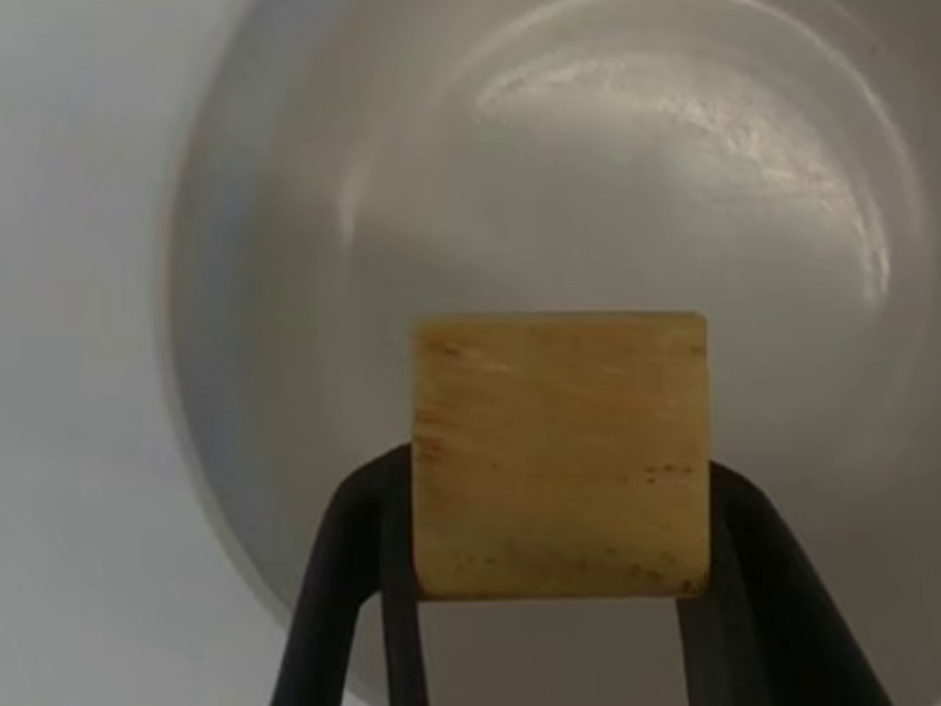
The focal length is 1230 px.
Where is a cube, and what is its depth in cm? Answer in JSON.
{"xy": [562, 454], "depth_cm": 11.0}
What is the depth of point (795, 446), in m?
0.184
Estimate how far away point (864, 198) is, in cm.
17.5
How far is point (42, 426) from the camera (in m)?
0.207
